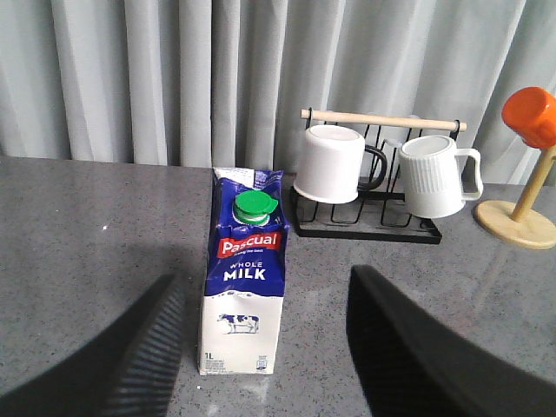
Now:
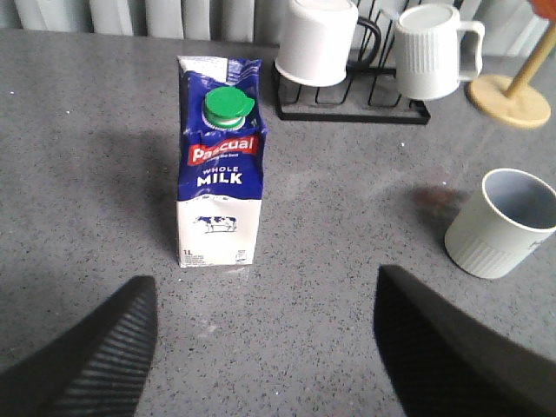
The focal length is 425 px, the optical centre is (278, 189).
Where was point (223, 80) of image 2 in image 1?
[251, 186]
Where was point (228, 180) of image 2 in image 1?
[252, 275]
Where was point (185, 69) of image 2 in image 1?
[219, 177]
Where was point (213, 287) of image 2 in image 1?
[232, 397]
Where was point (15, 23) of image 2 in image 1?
[66, 156]
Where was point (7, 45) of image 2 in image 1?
[57, 172]
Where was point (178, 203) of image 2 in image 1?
[204, 299]
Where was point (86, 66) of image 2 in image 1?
[125, 190]
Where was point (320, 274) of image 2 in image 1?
[343, 388]
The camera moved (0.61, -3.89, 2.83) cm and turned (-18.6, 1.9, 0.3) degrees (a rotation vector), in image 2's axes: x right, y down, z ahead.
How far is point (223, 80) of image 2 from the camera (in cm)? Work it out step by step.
In image 1: (251, 186)
Lens distortion: small
Corrected for the turn = (251, 186) rotated by (18.6, -1.9, -0.3) degrees = (234, 43)
Shift in y = 43 - 80 = -37 px
Pixels from centre = 43 - 189 = -146 px
Depth = (focal length · move down - pixels from centre · move ahead) / shift = (425 · (-3.89) - (-146) · 2.83) / (-37) = (-1653.25 - (-413.18)) / (-37) = -1240.07 / (-37) = 33.5 cm
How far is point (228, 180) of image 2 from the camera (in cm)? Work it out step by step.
In image 1: (252, 275)
Lens distortion: small
Corrected for the turn = (252, 275) rotated by (18.6, -1.9, -0.3) degrees = (238, 136)
Shift in y = 136 - 180 = -44 px
Pixels from centre = 136 - 189 = -53 px
Depth = (focal length · move down - pixels from centre · move ahead) / shift = (425 · (-3.89) - (-53) · 2.83) / (-44) = (-1653.25 - (-149.99)) / (-44) = -1503.26 / (-44) = 34.2 cm
